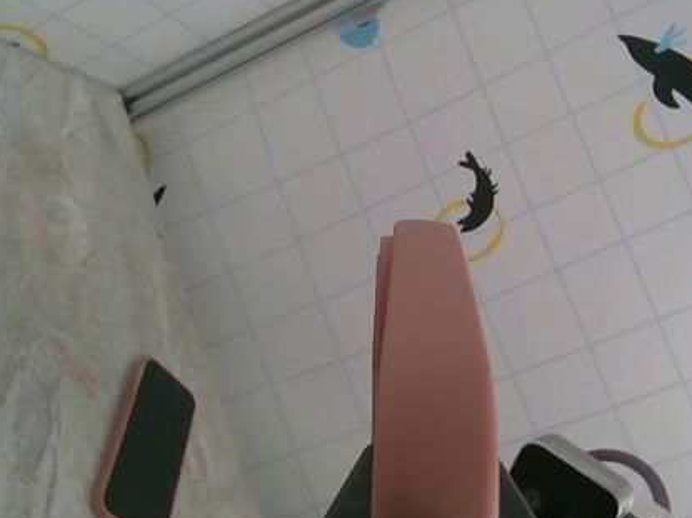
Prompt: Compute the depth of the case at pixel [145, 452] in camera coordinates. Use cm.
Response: 54.1 centimetres.

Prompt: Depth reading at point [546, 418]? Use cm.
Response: 65.4 centimetres.

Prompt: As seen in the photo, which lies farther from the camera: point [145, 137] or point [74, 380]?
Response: Point [145, 137].

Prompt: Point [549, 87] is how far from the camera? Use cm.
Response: 66.2 centimetres.

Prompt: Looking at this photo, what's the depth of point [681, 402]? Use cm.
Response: 61.4 centimetres.

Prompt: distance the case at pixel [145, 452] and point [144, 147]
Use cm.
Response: 40.2 centimetres.

